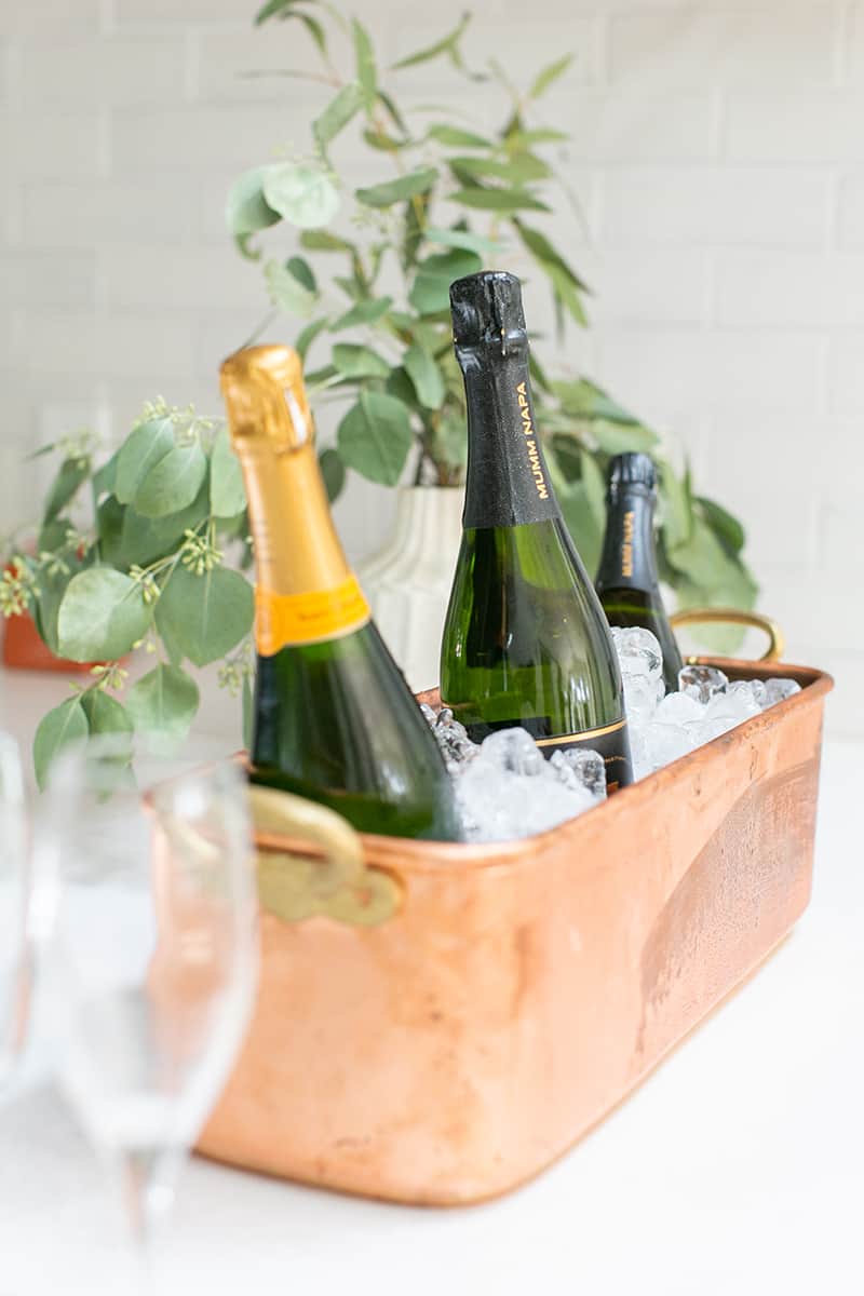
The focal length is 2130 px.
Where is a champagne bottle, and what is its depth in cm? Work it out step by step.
Location: (522, 558)
Edges: (472, 274), (550, 753)
Span in the image = √((550 - 472)² + (753 - 274)²) = 485 px
Actual span ≈ 21.2 cm
Distance = focal length · actual span / span in the image = 2130 · 21.2 / 485 = 93.1 cm
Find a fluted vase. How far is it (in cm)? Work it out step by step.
Location: (415, 577)
Edges: (415, 691), (428, 486)
Span in the image = √((428 - 415)² + (691 - 486)²) = 205 px
Actual span ≈ 13.1 cm
Distance = focal length · actual span / span in the image = 2130 · 13.1 / 205 = 136.1 cm
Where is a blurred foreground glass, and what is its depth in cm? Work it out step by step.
Location: (150, 948)
Edges: (127, 734), (147, 1259)
Span in the image = √((147 - 127)² + (1259 - 734)²) = 525 px
Actual span ≈ 15.2 cm
Distance = focal length · actual span / span in the image = 2130 · 15.2 / 525 = 61.7 cm
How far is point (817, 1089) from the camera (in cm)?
83.3
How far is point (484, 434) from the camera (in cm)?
88.3
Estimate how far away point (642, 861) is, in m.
0.77
